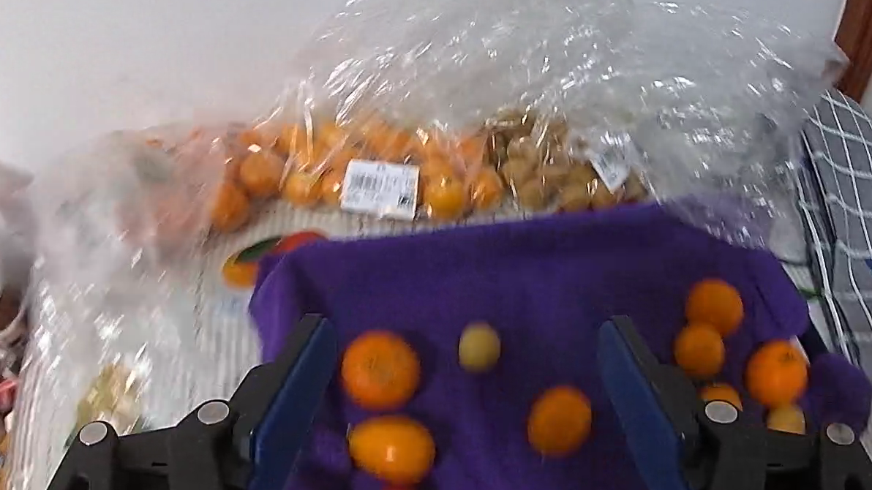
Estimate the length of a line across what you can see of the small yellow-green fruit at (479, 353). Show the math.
Actual size ≈ 2.8 cm
Edges: (479, 322), (479, 372)
Apparent size = 372 − 322 = 50 px
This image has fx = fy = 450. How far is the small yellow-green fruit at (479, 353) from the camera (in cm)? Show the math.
Depth = focal length × actual size / apparent size = 450 × 2.8 / 50 = 25.2 cm
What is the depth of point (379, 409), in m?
0.224
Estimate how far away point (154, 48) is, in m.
0.312
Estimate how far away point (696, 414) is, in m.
0.070
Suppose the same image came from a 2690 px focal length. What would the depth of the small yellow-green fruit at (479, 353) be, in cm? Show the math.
Depth = focal length × actual size / apparent size = 2690 × 2.8 / 50 = 150.6 cm
